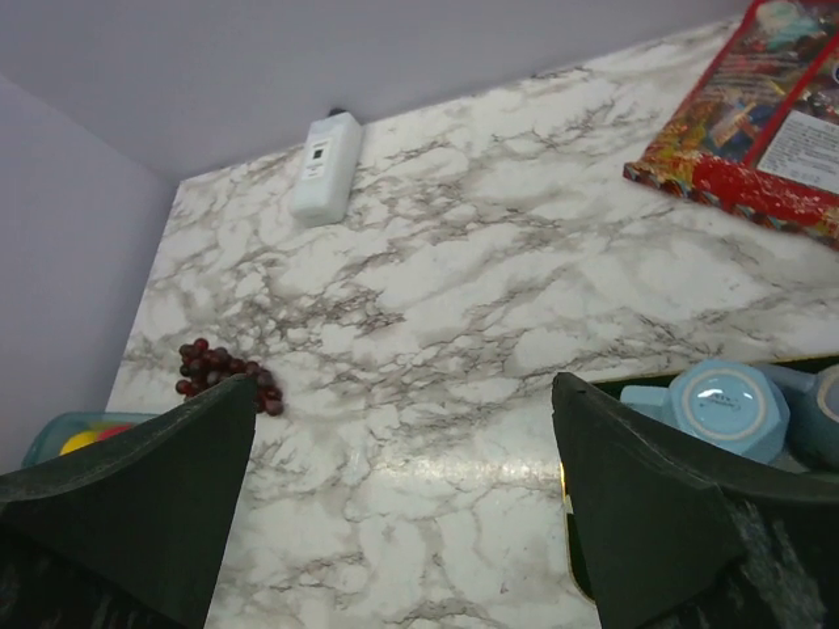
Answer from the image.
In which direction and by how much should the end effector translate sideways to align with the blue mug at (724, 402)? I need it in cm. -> 20.0 centimeters to the right
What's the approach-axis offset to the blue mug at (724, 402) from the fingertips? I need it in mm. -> Approximately 87 millimeters
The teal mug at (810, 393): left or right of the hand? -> Right
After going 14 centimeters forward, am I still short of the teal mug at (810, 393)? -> No
